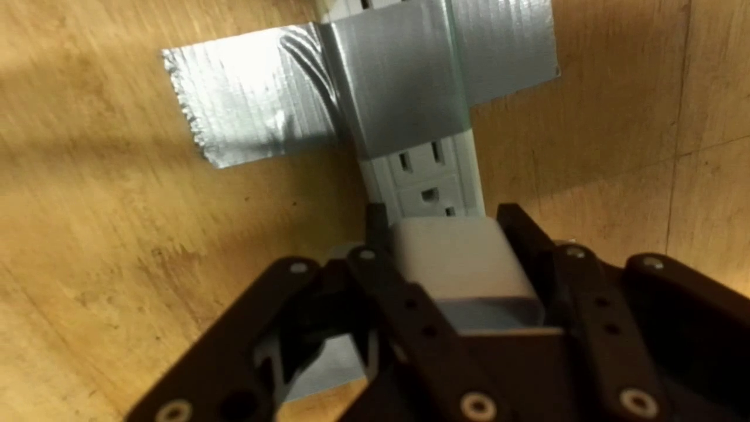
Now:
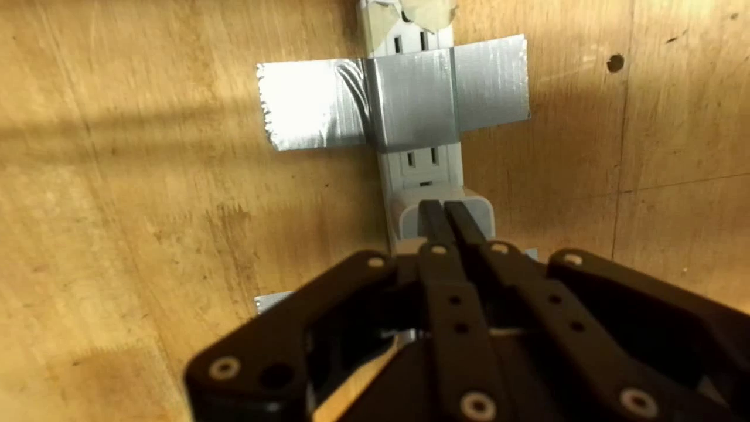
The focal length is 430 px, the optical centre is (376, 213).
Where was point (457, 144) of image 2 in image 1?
[467, 132]
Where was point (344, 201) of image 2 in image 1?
[322, 220]
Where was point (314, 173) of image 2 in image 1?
[275, 190]
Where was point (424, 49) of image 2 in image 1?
[405, 0]
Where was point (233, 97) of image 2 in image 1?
[138, 103]
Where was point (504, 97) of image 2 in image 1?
[523, 52]
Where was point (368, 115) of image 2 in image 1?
[336, 103]
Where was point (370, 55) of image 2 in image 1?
[325, 18]
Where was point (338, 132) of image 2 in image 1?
[298, 132]
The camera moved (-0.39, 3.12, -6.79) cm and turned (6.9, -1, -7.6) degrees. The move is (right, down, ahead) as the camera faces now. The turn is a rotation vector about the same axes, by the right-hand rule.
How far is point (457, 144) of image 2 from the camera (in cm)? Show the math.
In image 1: (467, 132)
Lens distortion: small
Without the rotation = (467, 132) rotated by (-6.9, 1, 7.6) degrees = (480, 197)
Disparity in y = 197 - 144 = 53 px
Pixels from centre = 197 - 213 = -16 px
Depth = (focal length * move down - pixels from centre * move ahead) / disparity = (430 * 3.12 - (-16) * (-6.79)) / 53 = (1341.6 - 108.64) / 53 = 1232.96 / 53 = 23.3 cm
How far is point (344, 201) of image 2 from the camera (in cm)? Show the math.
In image 1: (322, 220)
Lens distortion: small
Without the rotation = (322, 220) rotated by (-6.9, 1, 7.6) degrees = (325, 265)
Disparity in y = 265 - 201 = 64 px
Pixels from centre = 265 - 213 = 52 px
Depth = (focal length * move down - pixels from centre * move ahead) / disparity = (430 * 3.12 - 52 * (-6.79)) / 64 = (1341.6 - (-353.08)) / 64 = 1694.68 / 64 = 26.5 cm
